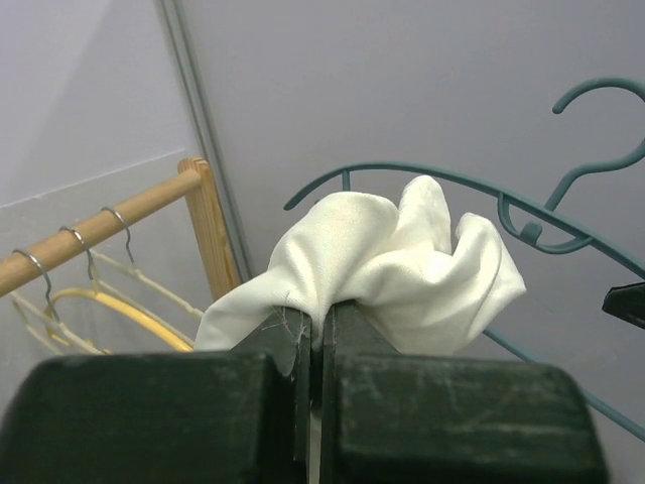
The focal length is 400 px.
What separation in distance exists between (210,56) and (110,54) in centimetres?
15.9

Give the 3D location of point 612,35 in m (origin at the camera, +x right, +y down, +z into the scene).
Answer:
(0.300, -0.216, 0.406)

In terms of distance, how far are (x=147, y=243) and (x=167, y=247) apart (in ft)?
0.14

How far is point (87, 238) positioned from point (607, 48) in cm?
56.9

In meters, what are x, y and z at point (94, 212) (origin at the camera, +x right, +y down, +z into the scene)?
(-0.356, -0.049, 0.610)

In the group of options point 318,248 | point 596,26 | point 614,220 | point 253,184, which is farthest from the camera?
point 253,184

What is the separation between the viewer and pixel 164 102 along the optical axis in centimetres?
69.1

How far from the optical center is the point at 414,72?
522 millimetres

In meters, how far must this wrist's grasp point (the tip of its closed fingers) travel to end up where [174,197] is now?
0.41

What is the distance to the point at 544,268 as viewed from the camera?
53.2 centimetres

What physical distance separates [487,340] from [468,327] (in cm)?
55.0

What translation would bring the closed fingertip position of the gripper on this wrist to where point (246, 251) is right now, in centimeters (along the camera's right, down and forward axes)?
(-16.3, 0.0, 70.7)

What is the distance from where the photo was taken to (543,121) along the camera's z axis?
0.47 m

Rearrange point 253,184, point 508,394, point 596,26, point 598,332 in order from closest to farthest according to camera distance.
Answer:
point 508,394, point 596,26, point 598,332, point 253,184

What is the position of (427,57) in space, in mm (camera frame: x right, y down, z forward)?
(136, -240, 507)

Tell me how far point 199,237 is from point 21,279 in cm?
27.6

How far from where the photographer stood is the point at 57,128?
0.56 m

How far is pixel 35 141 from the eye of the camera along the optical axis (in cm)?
54.0

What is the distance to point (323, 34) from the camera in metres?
0.57

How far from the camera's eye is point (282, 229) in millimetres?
777

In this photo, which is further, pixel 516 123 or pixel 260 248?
pixel 260 248

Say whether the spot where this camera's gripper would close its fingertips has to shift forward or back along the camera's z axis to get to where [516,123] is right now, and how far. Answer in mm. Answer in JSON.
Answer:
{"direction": "forward", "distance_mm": 335}

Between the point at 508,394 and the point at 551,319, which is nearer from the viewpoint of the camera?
the point at 508,394

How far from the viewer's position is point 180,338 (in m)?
0.37

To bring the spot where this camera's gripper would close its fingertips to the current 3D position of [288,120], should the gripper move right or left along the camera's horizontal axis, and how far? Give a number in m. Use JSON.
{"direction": "left", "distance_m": 0.055}

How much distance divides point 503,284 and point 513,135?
414mm

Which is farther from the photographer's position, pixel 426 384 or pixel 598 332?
pixel 598 332
